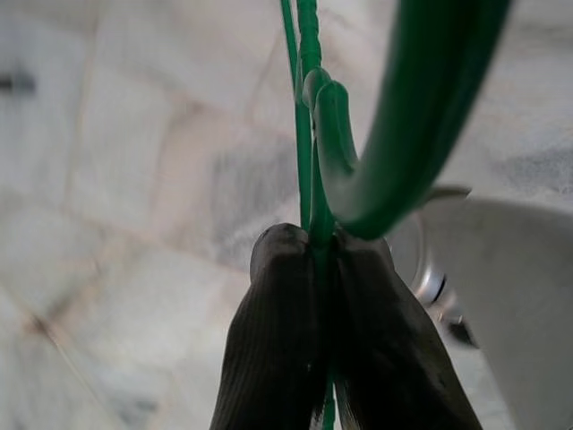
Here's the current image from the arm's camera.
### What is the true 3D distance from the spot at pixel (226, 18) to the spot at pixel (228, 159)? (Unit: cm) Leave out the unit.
22.3

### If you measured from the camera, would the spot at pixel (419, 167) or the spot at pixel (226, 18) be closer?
spot at pixel (419, 167)

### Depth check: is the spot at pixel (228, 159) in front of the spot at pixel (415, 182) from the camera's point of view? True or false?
False

